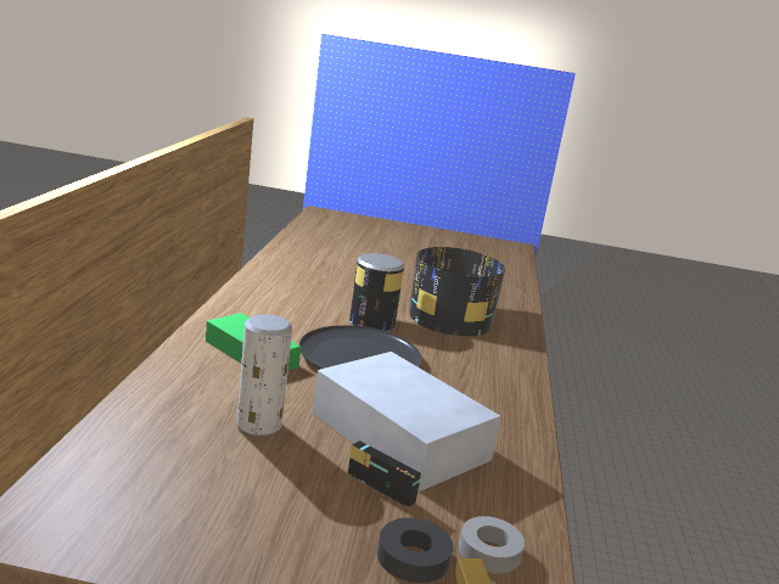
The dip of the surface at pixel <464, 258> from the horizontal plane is 89°.
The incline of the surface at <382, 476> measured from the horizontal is 90°.
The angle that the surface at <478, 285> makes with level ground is 89°.
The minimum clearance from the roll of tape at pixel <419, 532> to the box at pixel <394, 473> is 4.1 cm.
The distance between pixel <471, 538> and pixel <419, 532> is 5.1 cm.
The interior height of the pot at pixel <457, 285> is 10.0 cm.
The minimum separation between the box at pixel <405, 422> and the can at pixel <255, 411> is 4.8 cm.
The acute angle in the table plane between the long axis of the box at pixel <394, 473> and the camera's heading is 56°.
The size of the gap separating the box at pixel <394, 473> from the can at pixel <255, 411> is 10.7 cm.
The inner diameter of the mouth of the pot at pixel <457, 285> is 14.5 cm.
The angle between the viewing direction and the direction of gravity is 70°.
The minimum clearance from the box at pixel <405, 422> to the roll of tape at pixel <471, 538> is 7.8 cm.
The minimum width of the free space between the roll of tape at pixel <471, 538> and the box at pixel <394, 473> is 6.6 cm.
